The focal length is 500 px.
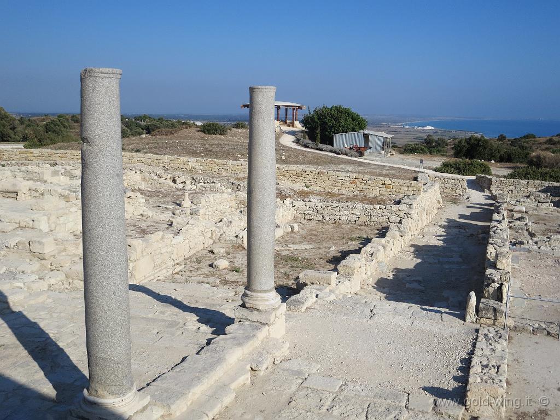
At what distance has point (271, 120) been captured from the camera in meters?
6.00

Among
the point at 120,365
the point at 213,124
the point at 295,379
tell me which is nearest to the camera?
the point at 120,365

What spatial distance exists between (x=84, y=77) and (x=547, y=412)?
5329 mm

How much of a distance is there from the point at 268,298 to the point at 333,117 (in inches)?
1379

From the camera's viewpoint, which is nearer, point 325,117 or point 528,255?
point 528,255

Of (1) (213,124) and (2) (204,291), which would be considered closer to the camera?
(2) (204,291)

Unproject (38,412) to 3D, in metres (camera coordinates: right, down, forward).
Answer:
(-1.95, 1.63, 4.05)

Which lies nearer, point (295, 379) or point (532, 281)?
point (295, 379)

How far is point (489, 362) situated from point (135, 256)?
644cm

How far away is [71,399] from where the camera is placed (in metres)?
4.32

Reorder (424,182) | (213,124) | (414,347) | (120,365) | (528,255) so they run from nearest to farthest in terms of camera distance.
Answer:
(120,365) < (414,347) < (528,255) < (424,182) < (213,124)

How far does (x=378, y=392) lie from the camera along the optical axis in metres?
5.17

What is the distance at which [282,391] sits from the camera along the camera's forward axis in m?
5.09

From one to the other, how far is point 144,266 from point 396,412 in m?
6.38

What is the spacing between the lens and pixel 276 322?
6258mm

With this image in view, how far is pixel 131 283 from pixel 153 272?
2.50 ft

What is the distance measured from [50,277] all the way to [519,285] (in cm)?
867

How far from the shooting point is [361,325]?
7.11 meters

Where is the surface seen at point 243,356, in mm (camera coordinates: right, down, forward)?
(-393, 1581, 5430)

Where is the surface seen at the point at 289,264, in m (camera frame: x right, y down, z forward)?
(0.22, 1.27, 11.62)

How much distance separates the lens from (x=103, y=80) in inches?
143

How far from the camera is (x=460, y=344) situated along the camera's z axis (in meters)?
6.58

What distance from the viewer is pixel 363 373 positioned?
5.70 meters
